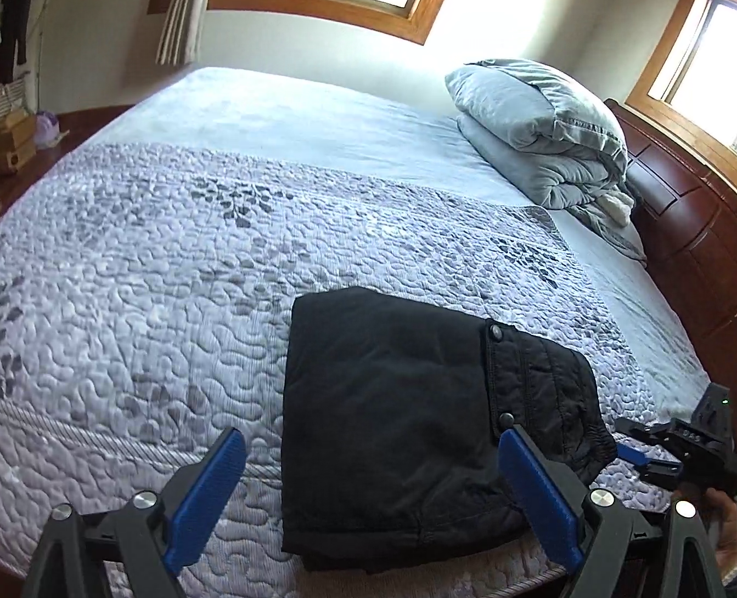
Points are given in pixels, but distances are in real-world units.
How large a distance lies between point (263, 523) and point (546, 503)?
23.6cm

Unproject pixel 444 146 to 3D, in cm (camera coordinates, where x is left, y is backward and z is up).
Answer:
(-26.6, -109.9, 55.2)

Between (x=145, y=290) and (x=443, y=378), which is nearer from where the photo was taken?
(x=443, y=378)

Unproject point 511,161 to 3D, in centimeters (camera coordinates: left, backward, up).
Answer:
(-48.8, -102.7, 48.9)

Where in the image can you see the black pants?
[394,416]

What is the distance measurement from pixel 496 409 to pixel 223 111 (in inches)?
40.32

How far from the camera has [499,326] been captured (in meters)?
0.31

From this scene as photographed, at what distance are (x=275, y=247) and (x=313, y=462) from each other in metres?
0.32

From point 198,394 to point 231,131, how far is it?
2.396 ft

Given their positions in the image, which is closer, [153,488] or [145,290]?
[153,488]

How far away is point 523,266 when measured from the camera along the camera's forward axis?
651 mm

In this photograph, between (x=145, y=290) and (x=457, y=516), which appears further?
(x=145, y=290)

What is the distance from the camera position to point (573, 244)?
0.85m

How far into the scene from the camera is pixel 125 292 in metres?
0.32

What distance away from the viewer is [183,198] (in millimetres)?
474

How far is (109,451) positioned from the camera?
8.02 inches

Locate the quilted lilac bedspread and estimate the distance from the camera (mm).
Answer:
[125,302], 308 mm

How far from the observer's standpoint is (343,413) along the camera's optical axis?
242 millimetres

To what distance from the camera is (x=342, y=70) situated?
1.63 m

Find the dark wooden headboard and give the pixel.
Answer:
(712, 268)
